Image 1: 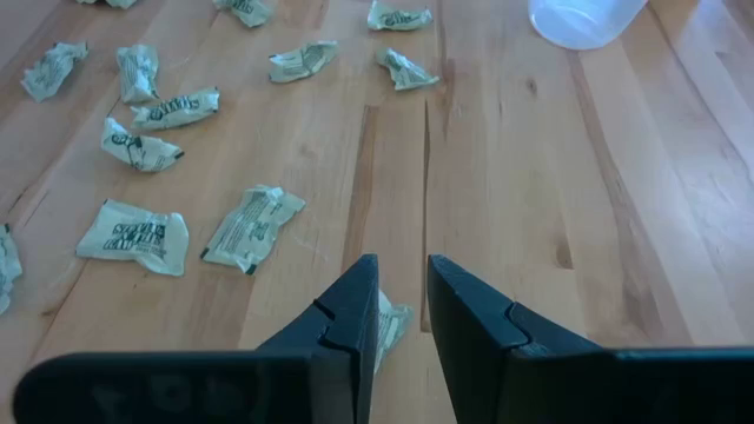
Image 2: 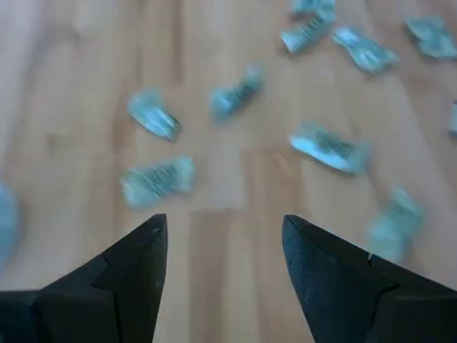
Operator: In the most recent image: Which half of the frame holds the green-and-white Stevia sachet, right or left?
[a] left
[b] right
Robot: a
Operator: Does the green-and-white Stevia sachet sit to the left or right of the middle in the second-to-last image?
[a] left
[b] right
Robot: a
